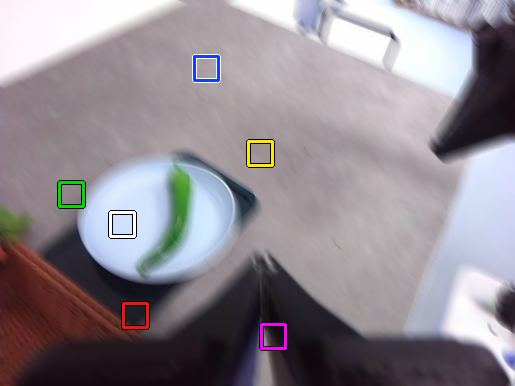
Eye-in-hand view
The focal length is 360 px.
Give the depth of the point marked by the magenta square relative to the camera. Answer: 0.101 m.
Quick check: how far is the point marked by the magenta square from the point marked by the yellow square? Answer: 0.534 m.
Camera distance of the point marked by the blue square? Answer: 0.766 m.
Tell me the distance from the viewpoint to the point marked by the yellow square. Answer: 0.624 m.
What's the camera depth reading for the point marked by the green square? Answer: 0.527 m.
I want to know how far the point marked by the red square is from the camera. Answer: 0.424 m.
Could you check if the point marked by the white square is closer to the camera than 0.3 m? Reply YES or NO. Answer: NO.
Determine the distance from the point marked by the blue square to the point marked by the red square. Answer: 0.529 m.
